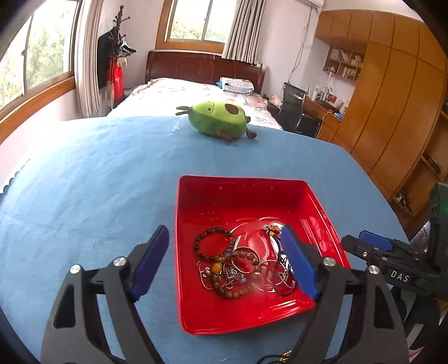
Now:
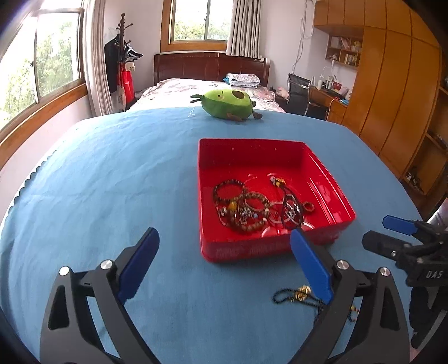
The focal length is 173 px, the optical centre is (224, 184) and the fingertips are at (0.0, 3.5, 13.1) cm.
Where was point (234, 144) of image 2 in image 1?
[222, 183]
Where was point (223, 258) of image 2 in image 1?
[204, 332]
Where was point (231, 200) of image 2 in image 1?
[215, 260]
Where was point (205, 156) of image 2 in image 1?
[186, 196]
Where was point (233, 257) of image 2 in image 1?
[215, 332]
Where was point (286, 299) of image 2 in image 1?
[271, 363]
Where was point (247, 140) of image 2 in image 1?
[239, 179]
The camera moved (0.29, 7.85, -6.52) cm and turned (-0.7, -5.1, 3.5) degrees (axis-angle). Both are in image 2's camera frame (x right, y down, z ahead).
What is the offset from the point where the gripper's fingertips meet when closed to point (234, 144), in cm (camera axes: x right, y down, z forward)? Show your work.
In image 1: (222, 183)
Lens distortion: small
Corrected for the turn = (222, 183) rotated by (0.7, 5.1, -3.5) degrees = (237, 181)
Shift in y = 181 - 144 = 37 px
Pixels from centre = 181 - 184 = -3 px
Depth = (focal length × move down - pixels from centre × move ahead) / shift = (173 × 7.85 - (-3) × (-6.52)) / 37 = (1358.05 - 19.56) / 37 = 1338.49 / 37 = 36.2 cm
Right of the camera ≈ 2.0 cm
Down from the camera ≈ -8.5 cm
Offset = (right, down, depth) - fingertips = (2.0, -8.5, 36.2) - (0.0, 3.5, 13.1) = (2.0, -12.0, 23.1) cm
Between the fingers? no
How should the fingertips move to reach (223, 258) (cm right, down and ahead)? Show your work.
In image 1: (204, 332)
Lens distortion: too large to triangulate
Depth by eye ≈ 21.9 cm
Right of the camera ≈ -0.1 cm
Down from the camera ≈ 10.0 cm
Offset = (right, down, depth) - fingertips = (-0.1, 10.0, 21.9) - (0.0, 3.5, 13.1) = (-0.1, 6.5, 8.8) cm
Between the fingers? no
